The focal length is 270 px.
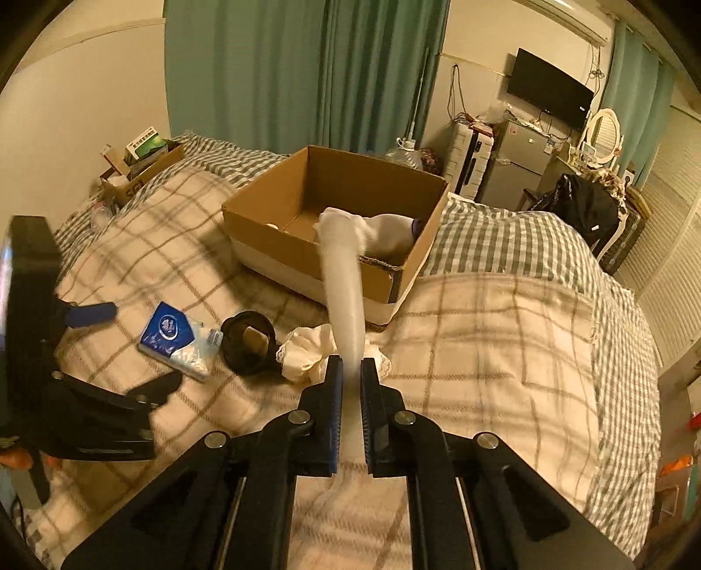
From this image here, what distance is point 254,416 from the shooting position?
21.2 centimetres

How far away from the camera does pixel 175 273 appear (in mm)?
268

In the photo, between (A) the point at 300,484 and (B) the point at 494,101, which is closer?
(A) the point at 300,484

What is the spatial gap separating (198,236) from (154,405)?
10.00 inches

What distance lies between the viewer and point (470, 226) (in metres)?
0.386

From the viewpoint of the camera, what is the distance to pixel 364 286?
0.815 feet

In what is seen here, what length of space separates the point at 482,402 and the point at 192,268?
32.9cm

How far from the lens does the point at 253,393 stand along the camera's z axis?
0.229m

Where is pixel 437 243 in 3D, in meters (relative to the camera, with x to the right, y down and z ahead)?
(0.129, -0.075, 0.383)

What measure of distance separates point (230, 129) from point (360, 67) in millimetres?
1358

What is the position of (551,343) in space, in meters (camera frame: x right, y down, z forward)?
(0.218, 0.054, 0.230)

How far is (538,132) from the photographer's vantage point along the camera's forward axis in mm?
1285

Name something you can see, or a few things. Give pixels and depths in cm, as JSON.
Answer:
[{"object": "cardboard box", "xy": [385, 281], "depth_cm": 23.2}]

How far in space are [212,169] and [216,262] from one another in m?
0.210

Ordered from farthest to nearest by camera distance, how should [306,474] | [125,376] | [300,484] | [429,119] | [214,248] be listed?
1. [429,119]
2. [214,248]
3. [125,376]
4. [300,484]
5. [306,474]

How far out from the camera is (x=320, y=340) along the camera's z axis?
0.228 metres

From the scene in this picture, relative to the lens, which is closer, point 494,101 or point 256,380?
point 256,380

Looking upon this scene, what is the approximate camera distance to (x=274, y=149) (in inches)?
61.97
